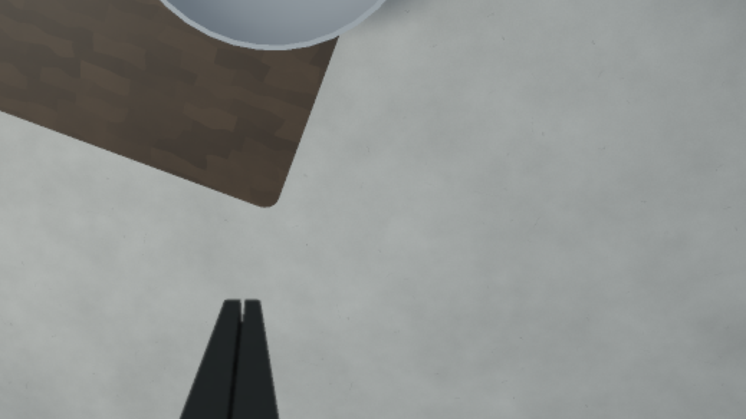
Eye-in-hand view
**How far do I need to slide sideways to line up with the surface at (x=316, y=327)? No need to be exact.**
Right by 24 millimeters

**How far should you strafe to line up with the surface at (x=306, y=195)? No need to be exact.**
Right by 15 millimeters

**What is the depth gap between the gripper fingertips and the surface at (x=306, y=195), along the approach direction only? No need to be exact.**
284 millimeters

**What's the forward offset of the surface at (x=316, y=327) from the fingertips along the tool axis? No need to be exact.**
257 millimeters

